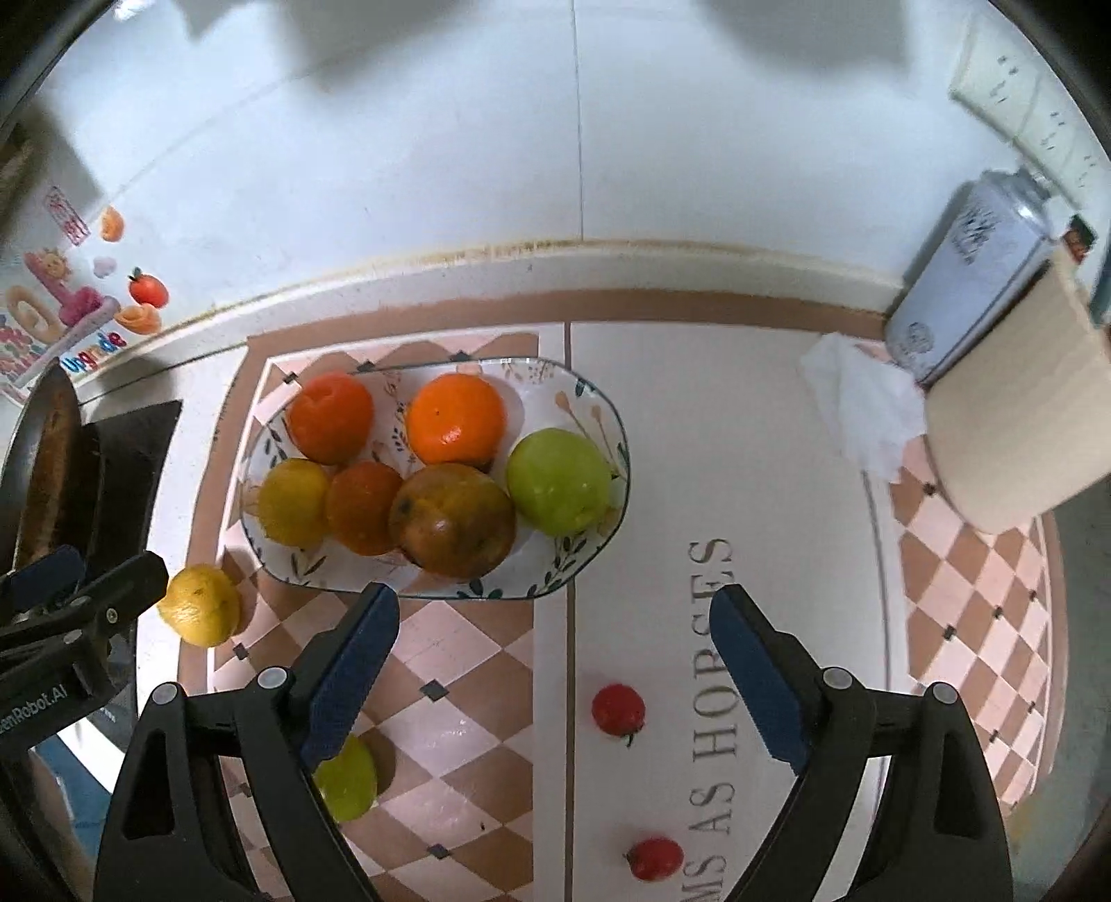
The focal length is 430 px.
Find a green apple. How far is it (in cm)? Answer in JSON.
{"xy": [560, 481], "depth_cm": 21.5}
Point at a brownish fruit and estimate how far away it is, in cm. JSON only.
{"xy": [452, 521], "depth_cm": 19.9}
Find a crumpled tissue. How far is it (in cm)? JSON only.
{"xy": [862, 410], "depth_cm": 27.2}
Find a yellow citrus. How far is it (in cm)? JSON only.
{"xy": [200, 606], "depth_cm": 20.8}
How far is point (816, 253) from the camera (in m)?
0.28
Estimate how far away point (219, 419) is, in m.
0.32
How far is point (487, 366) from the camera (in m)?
0.28
